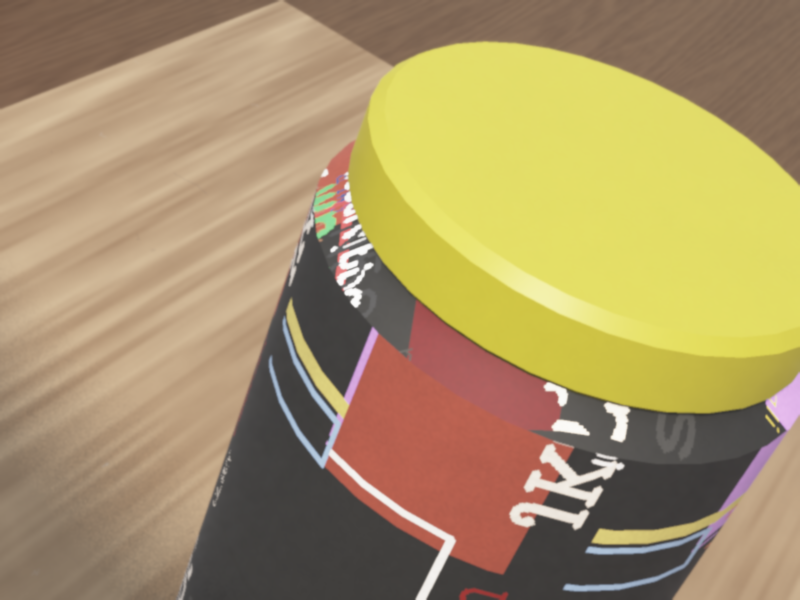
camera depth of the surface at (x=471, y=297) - 7.4 inches
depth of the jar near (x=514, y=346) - 7.4 inches
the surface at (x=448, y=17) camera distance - 90.1 inches
